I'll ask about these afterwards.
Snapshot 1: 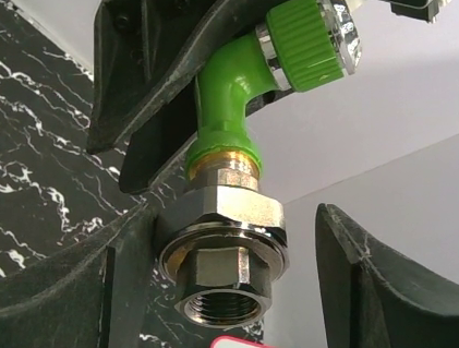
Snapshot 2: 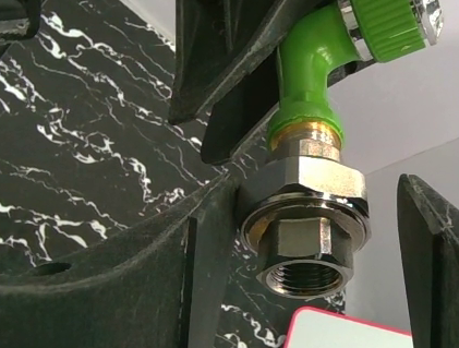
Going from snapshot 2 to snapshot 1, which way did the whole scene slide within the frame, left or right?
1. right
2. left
2
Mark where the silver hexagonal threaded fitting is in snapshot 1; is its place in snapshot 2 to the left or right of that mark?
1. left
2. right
2
